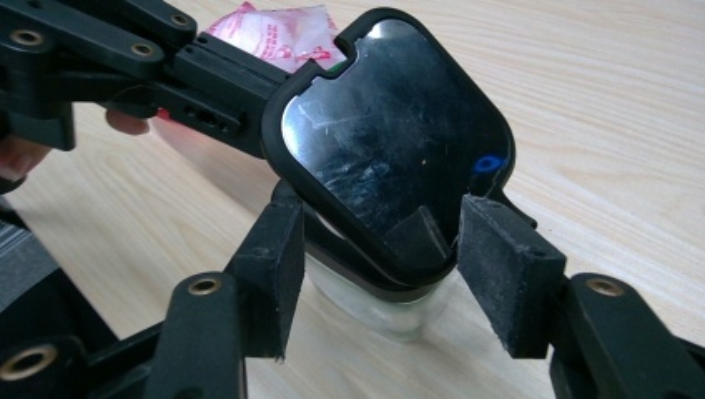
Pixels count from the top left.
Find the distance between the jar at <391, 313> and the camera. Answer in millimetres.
193 millimetres
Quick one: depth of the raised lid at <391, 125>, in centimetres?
13.1 centimetres
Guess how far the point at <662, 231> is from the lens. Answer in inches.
7.9 inches
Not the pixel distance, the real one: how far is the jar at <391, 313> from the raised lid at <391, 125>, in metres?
0.108 metres
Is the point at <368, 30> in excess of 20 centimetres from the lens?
No
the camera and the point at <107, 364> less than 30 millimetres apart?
No
